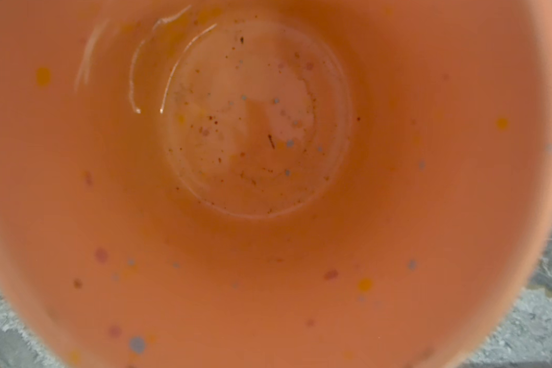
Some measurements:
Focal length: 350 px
Along the approach axis, how far is the peach mug at <248, 106> ahead of the jaws? Round it.

6cm

Find the gripper displacement, left-right and up-down in the camera view, that aligns it with the peach mug at <248, 106>. Round it.

left 0cm, up 4cm

